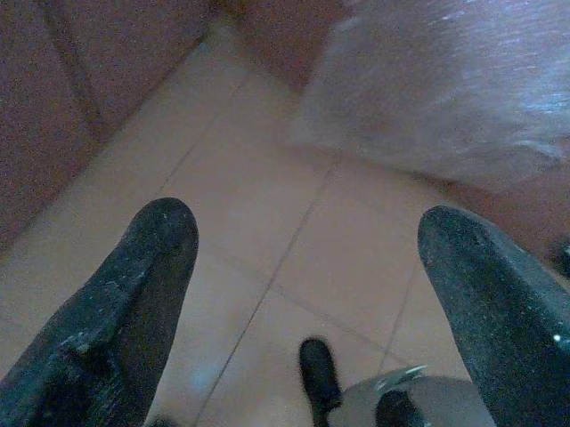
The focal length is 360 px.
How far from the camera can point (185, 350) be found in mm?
647

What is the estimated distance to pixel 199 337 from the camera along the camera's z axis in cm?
66.0

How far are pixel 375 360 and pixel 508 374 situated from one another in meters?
0.742

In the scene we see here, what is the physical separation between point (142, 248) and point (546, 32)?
520mm

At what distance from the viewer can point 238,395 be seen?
65.0cm

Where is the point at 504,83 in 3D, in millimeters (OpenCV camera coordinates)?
(289, -174, 476)

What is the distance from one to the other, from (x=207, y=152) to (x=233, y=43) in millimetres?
315

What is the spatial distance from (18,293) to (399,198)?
0.802 meters

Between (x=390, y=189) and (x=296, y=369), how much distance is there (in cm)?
47.4

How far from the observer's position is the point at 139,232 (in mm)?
79

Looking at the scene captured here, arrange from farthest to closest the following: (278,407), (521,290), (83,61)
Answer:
(278,407) > (83,61) > (521,290)

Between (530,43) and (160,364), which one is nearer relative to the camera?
(160,364)

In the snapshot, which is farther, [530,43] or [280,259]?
[280,259]

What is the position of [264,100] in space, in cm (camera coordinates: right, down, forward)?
(-5.6, -27.4, 87.1)

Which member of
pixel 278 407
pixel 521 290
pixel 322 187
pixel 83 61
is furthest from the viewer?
pixel 322 187

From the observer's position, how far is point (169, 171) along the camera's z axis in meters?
0.743

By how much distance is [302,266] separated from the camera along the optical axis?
75.9cm

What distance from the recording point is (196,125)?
2.629ft

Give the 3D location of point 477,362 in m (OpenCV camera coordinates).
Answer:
(0.041, 0.032, 0.077)

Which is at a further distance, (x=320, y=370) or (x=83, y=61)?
(x=320, y=370)

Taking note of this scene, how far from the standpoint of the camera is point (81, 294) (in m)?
0.063

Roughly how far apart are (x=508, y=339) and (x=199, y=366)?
26.10 inches

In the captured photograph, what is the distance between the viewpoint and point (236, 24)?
0.835 m
